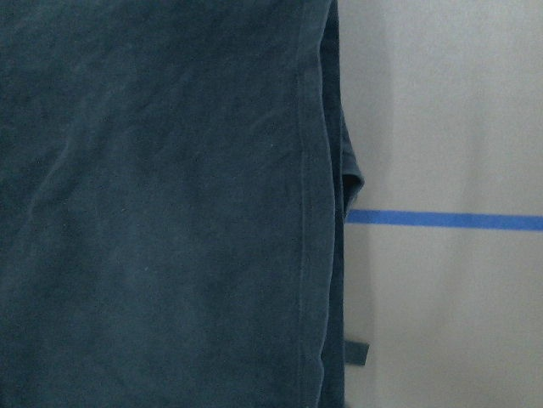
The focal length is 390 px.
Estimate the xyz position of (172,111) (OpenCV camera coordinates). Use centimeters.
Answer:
(-7.3, -6.6, 28.5)

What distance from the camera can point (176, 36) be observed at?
28.3 cm

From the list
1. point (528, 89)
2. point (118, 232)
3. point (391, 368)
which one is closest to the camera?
point (528, 89)

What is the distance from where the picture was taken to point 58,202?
0.300m

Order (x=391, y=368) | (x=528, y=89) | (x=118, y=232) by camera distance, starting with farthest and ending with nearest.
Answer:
(x=118, y=232)
(x=391, y=368)
(x=528, y=89)

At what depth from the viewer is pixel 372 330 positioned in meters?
0.272

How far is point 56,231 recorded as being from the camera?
1.001 ft

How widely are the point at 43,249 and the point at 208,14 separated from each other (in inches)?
8.65

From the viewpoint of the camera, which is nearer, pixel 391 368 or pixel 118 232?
pixel 391 368

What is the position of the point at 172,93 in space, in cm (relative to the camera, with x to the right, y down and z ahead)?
(-7.3, -7.9, 28.5)

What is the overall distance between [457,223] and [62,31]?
12.62 inches

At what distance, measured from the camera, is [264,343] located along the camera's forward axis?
0.890 feet

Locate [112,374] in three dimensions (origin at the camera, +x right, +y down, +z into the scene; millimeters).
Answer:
(-123, 132, 302)

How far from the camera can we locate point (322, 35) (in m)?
0.254

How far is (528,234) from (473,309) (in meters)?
0.060

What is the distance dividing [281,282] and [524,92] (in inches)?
7.87

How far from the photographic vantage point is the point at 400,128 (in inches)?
10.37

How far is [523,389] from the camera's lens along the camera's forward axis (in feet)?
0.834

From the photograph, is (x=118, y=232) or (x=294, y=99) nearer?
(x=294, y=99)

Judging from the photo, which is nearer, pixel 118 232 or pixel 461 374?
pixel 461 374

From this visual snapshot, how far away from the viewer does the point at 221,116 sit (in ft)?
0.919

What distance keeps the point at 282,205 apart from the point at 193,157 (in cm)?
7.4
